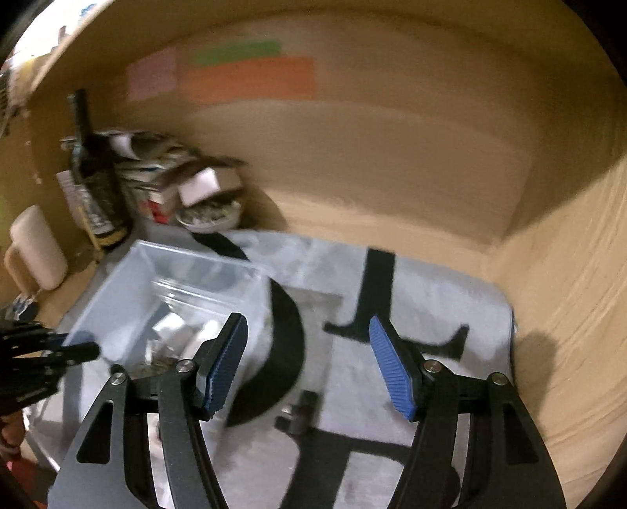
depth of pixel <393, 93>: 9.1 inches
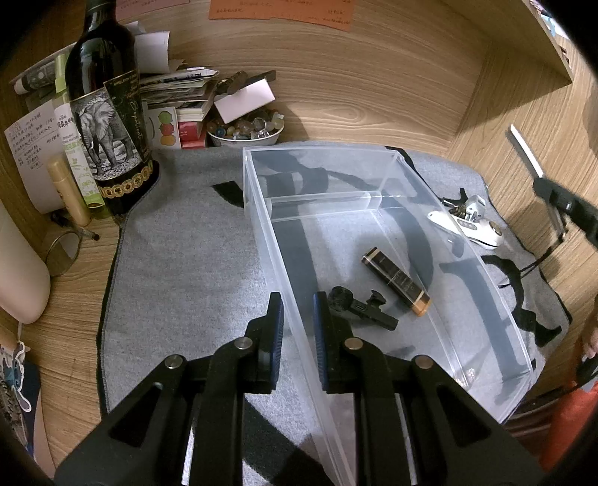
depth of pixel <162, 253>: 7.3 inches
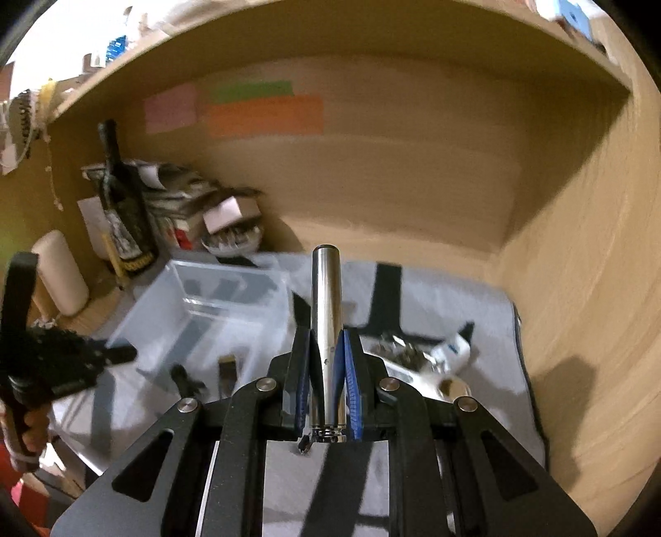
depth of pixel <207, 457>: 2.3 inches
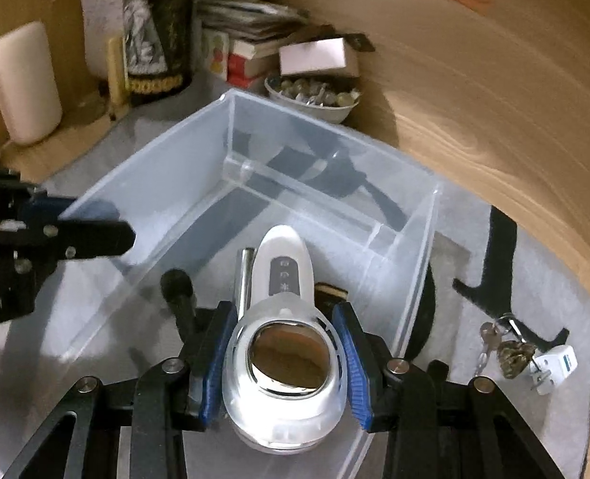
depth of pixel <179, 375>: 2.8 inches
